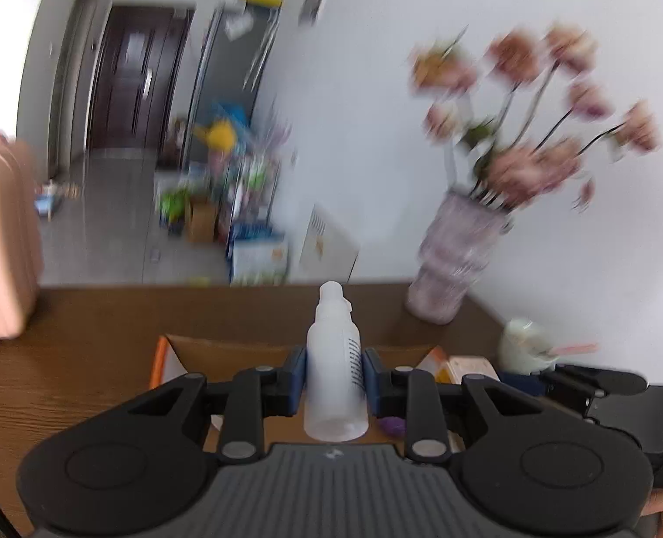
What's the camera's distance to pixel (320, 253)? Around 146.1 cm.
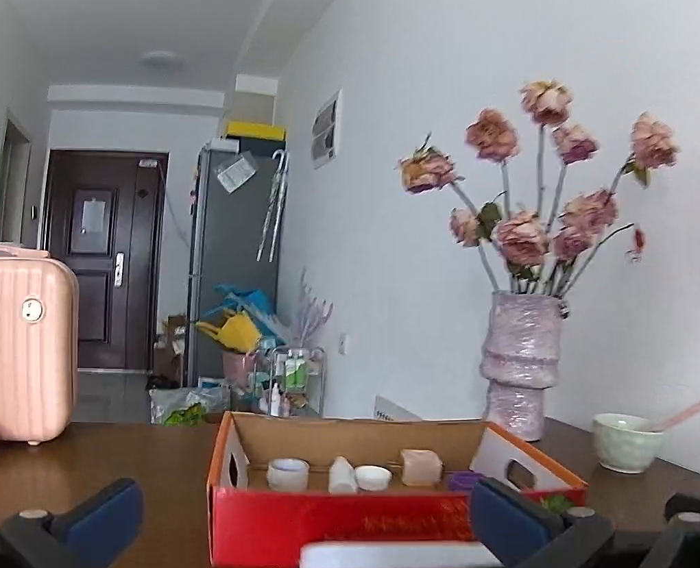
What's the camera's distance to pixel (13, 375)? Around 51.5 cm.
